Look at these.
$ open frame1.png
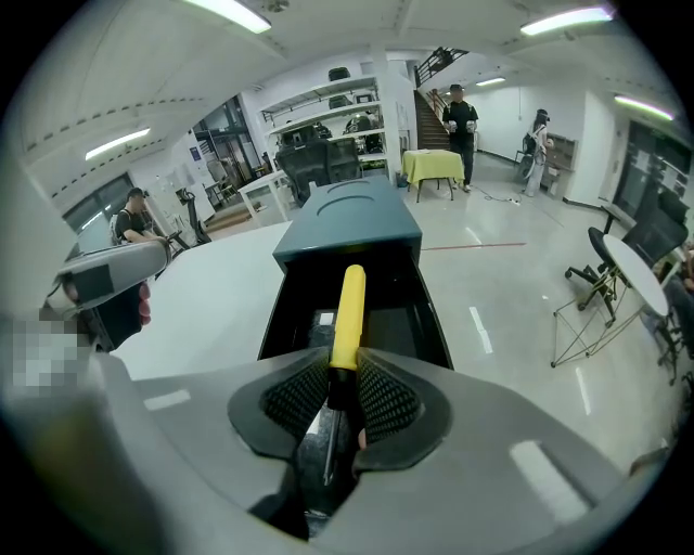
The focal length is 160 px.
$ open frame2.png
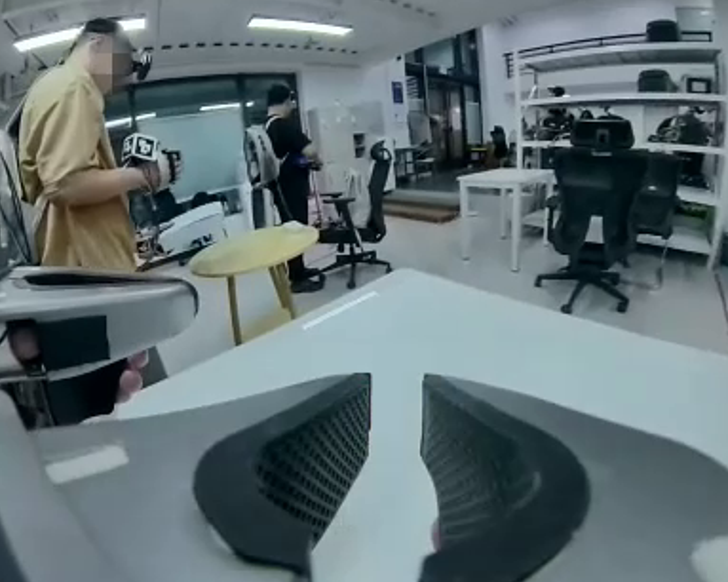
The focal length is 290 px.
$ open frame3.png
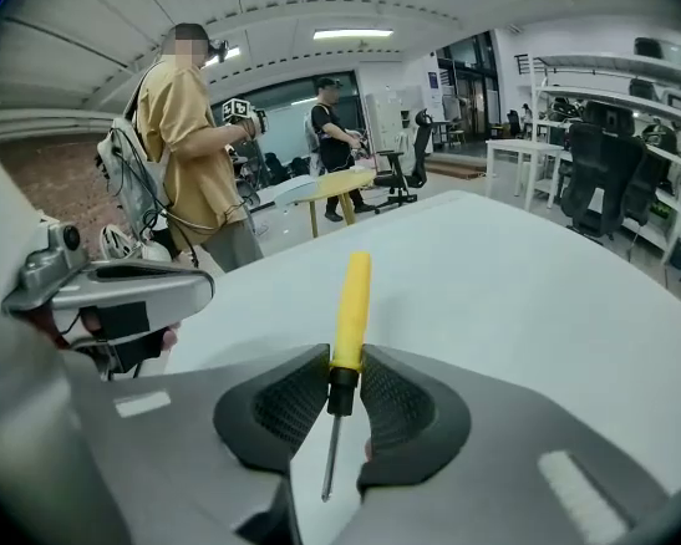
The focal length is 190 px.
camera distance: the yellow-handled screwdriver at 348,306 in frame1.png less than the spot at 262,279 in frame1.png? yes
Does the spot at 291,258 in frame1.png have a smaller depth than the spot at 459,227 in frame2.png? yes
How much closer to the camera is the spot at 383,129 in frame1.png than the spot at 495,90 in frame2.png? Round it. 256 cm
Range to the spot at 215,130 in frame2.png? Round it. roughly 392 cm
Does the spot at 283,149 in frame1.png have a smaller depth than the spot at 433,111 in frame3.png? yes
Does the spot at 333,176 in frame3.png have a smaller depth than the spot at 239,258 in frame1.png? no
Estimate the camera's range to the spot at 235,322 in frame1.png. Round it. roughly 22 cm
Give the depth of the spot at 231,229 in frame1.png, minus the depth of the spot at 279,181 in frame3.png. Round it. -84 cm
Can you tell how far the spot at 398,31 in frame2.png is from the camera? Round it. roughly 324 cm
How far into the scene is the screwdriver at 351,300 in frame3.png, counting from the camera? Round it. roughly 12 cm
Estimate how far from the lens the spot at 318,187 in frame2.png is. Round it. roughly 444 cm
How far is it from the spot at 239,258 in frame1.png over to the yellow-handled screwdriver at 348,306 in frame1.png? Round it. roughly 34 cm
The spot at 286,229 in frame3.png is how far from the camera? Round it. roughly 276 cm
